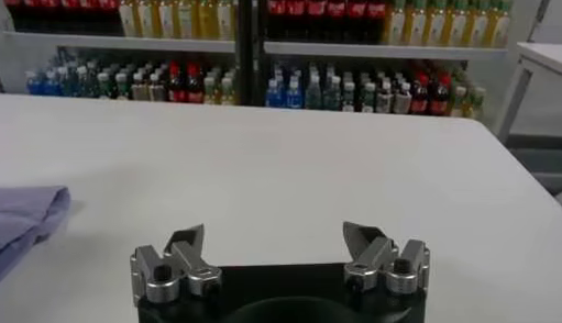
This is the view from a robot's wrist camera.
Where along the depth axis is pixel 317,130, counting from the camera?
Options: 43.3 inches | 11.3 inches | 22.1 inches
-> 22.1 inches
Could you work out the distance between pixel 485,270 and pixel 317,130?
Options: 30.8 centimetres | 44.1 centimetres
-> 30.8 centimetres
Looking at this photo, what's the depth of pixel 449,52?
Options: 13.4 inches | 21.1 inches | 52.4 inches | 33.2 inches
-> 52.4 inches
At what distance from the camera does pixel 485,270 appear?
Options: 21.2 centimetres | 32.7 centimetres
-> 32.7 centimetres
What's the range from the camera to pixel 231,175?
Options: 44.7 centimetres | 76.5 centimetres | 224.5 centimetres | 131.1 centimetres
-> 44.7 centimetres
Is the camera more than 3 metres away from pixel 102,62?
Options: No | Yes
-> No
